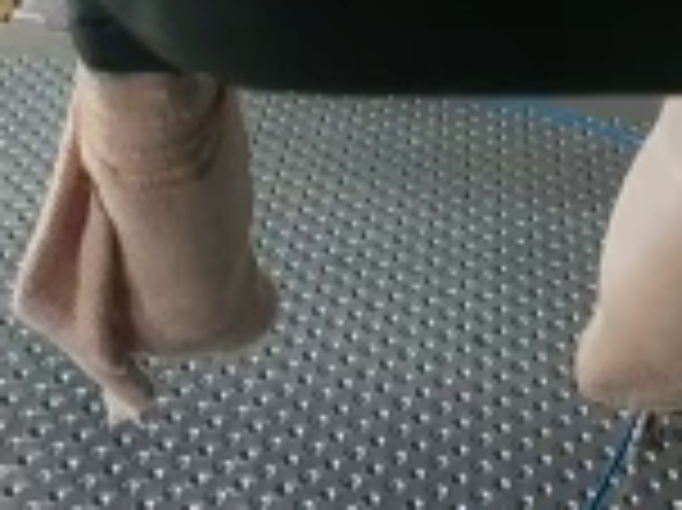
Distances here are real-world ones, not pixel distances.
The point at (x=286, y=214) and the point at (x=512, y=431) sit about twenty-two centimetres from each other.
The estimated depth of the point at (x=512, y=431) from the camera is sixty-eight centimetres.
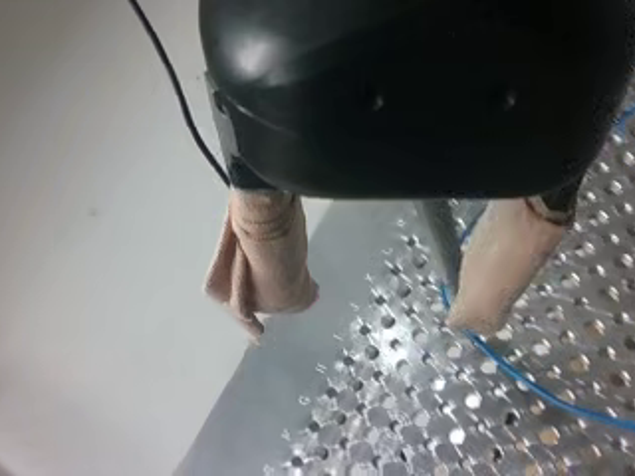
The point at (x=622, y=237) and the point at (x=546, y=320) sit about six centimetres from each other.
The estimated depth of the point at (x=441, y=288) from the camera is thirty-four centimetres.
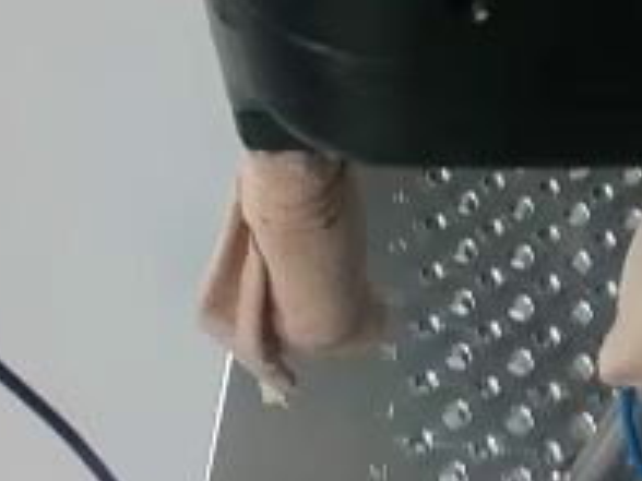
The point at (x=142, y=387) and the point at (x=106, y=103) sit about twelve centimetres from each other.
The estimated depth of the point at (x=142, y=387) from the camera is thirty-two centimetres.
